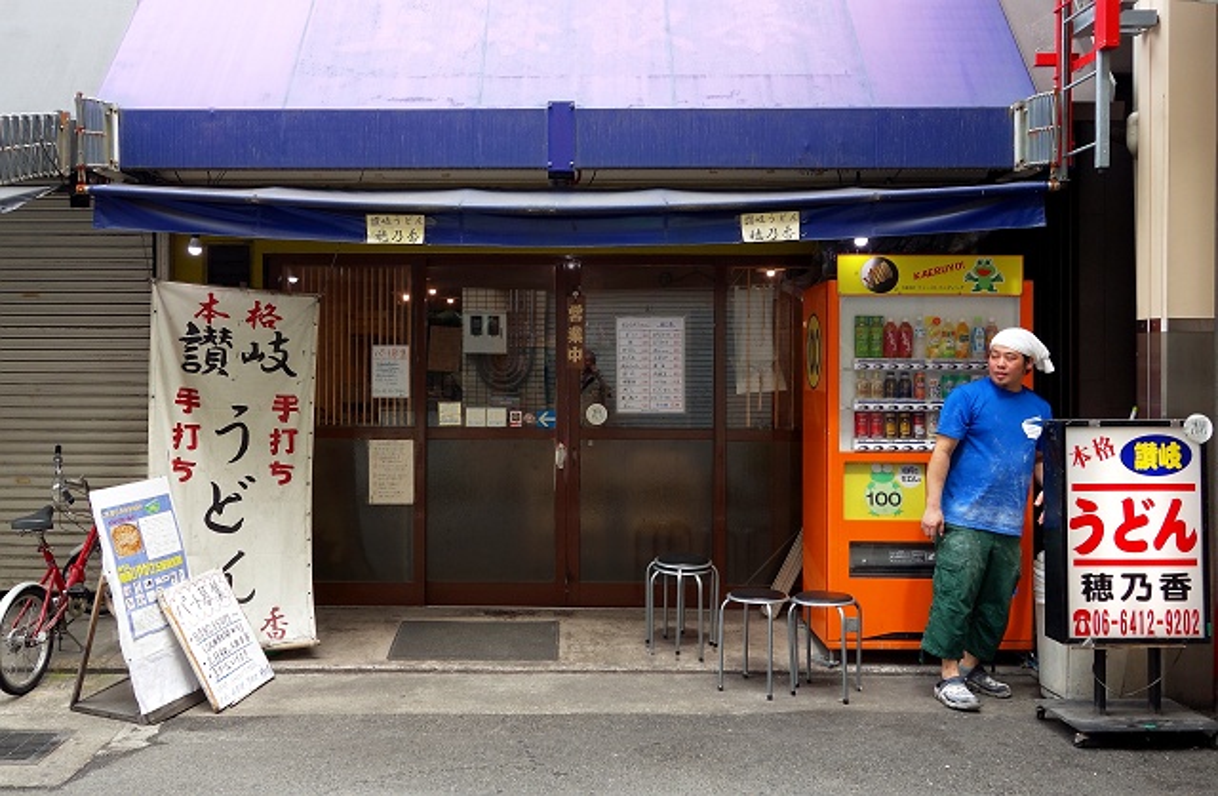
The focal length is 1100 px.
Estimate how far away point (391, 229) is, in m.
6.891
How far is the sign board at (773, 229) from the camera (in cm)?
692.2
